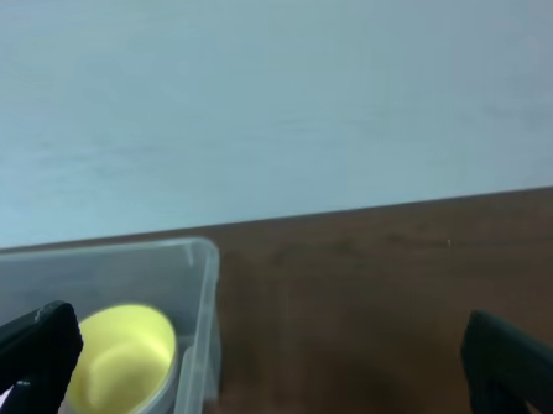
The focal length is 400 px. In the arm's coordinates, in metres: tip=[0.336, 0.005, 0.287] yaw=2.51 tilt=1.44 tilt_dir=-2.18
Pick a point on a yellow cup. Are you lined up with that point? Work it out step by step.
Yellow cup: pixel (126, 360)
Spot straight below the gripper: below the image
Offset right in the image ≈ -0.179 m
Offset up in the image ≈ 0.184 m
Image right, in the arm's axes = (cos(yaw), sin(yaw)) = (cos(2.51), sin(2.51)) = (-0.807, 0.590)
Image up, in the arm's axes = (-sin(yaw), cos(yaw)) = (-0.590, -0.807)
Move = offset right × image right + offset up × image up = -0.179 × (-0.807, 0.590) + 0.184 × (-0.590, -0.807) = (0.036, -0.254) m
Target = tip + move = (0.336, 0.005) + (0.036, -0.254) = (0.372, -0.249) m
Distance to move = √(0.036² + (-0.254)²) = 0.257 m
Lined up (within 0.02 m)? 0.257 ≥ 0.02, so no
